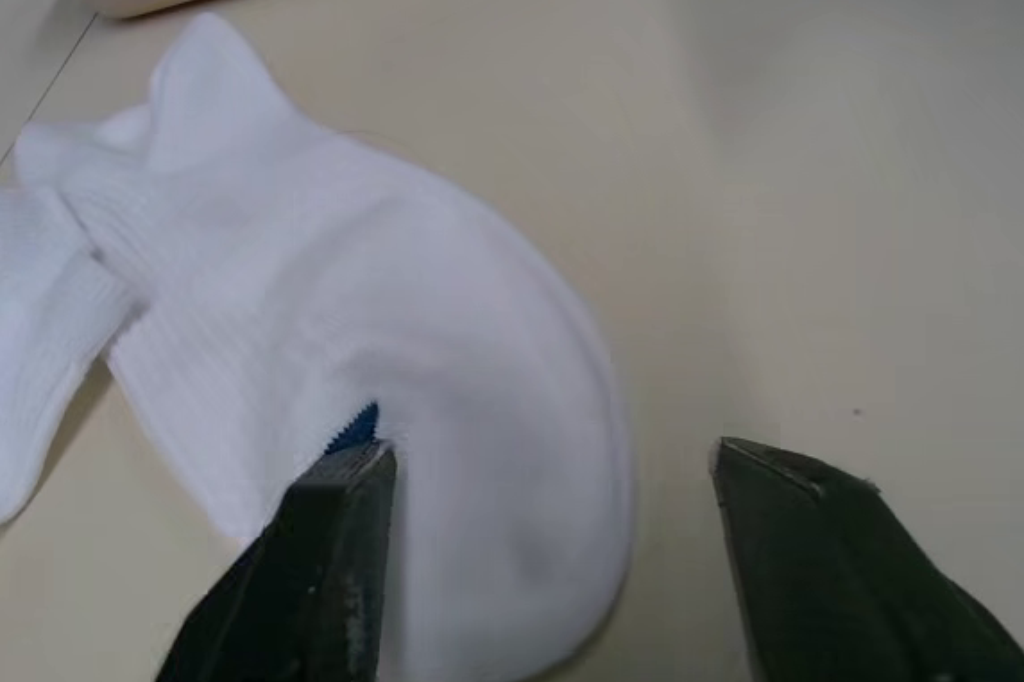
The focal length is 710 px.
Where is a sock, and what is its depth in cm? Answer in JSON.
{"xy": [321, 278], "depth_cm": 13.5}
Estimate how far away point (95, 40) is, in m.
0.287
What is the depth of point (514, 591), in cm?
9.2
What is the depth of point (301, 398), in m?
0.108
